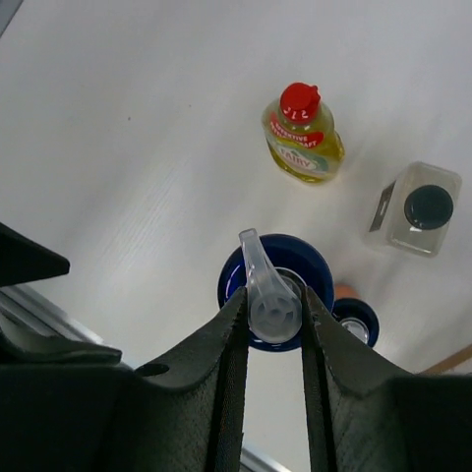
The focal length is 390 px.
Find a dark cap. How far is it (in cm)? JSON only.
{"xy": [418, 208], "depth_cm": 29.9}
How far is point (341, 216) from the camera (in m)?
0.478
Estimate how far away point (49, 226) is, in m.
0.506
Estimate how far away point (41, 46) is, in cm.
51.3
